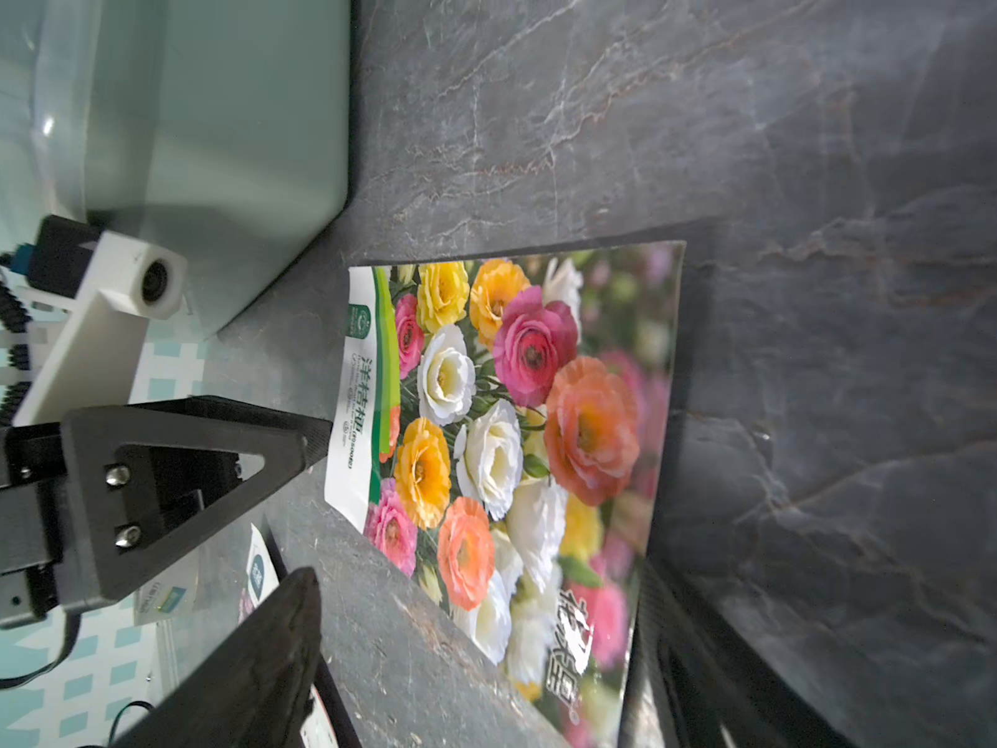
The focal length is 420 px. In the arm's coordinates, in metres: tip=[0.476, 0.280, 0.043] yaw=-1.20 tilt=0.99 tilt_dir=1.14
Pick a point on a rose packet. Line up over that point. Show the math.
Rose packet: pixel (497, 437)
Going straight down, the gripper lands at: (563, 573)
Gap right in the image ~ -0.024 m
Gap up in the image ~ 0.035 m
Image right, in the arm's axes = (cos(yaw), sin(yaw)) = (cos(-1.20), sin(-1.20)) = (0.362, -0.932)
Image up, in the arm's axes = (-sin(yaw), cos(yaw)) = (0.932, 0.362)
Move = gap right * image right + gap up * image up = -0.024 * (0.362, -0.932) + 0.035 * (0.932, 0.362) = (0.024, 0.035) m
Target = tip + move = (0.476, 0.280) + (0.024, 0.035) = (0.500, 0.315) m
Length of the move = sqrt(0.024**2 + 0.035**2) = 0.042 m
Lined up before moving (within 0.02 m)? 0.042 >= 0.02, so no
